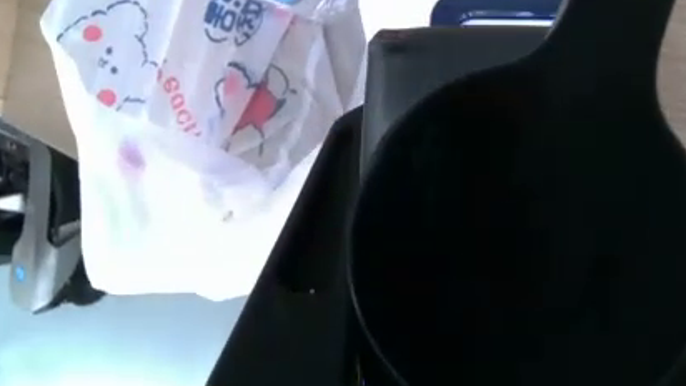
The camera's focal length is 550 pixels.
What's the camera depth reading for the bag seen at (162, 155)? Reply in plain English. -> The camera is separated from the bag seen at (162, 155) by 0.386 m.
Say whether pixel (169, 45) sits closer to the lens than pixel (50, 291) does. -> Yes
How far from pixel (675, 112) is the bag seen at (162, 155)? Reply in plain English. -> The estimated distance from pixel (675, 112) to the bag seen at (162, 155) is 0.317 m.
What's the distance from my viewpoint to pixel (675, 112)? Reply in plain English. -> Looking through the camera, pixel (675, 112) is about 0.250 m away.
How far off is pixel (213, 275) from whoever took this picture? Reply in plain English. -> From the lens, pixel (213, 275) is about 0.349 m away.
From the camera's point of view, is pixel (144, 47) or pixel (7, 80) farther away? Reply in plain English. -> Between pixel (144, 47) and pixel (7, 80), the one that lies farther from the camera is pixel (7, 80).
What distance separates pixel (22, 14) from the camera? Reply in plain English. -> Pixel (22, 14) appears at a camera distance of 0.667 m.
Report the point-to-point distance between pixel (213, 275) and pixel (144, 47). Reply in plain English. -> Pixel (213, 275) and pixel (144, 47) sit about 0.169 m from each other.
